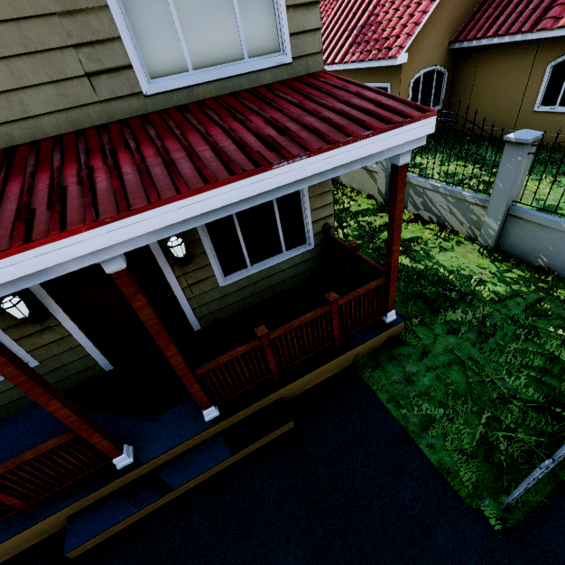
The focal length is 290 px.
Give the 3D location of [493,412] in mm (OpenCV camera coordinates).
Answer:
(2869, 1775, 3937)

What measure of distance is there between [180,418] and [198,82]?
450 cm

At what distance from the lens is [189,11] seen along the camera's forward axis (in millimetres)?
3270

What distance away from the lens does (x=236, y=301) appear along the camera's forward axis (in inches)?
222

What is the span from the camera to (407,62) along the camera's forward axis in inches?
429

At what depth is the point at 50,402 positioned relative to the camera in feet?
9.47

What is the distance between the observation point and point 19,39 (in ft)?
9.19

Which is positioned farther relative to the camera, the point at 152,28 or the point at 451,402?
the point at 451,402

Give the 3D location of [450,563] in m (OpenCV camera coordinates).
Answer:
(1.71, 2.86, 2.95)

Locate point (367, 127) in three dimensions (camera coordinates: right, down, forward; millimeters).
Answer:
(829, -1507, 2798)

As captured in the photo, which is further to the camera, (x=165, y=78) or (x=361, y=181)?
(x=361, y=181)

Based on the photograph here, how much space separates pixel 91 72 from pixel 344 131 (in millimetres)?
2818

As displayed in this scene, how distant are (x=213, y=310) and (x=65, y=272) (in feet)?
10.9

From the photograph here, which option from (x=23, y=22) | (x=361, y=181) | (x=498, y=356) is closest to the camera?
(x=23, y=22)

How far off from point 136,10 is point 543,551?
7.01 m

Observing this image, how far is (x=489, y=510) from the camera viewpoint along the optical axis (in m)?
3.22

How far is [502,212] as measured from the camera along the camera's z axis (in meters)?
5.86

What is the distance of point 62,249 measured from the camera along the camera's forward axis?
2.09 meters

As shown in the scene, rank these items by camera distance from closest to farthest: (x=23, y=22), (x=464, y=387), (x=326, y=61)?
(x=23, y=22) → (x=464, y=387) → (x=326, y=61)

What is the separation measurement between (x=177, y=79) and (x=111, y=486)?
16.9ft

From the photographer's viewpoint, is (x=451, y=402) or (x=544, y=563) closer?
(x=544, y=563)

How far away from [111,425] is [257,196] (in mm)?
4048

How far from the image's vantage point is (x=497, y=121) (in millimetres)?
11295
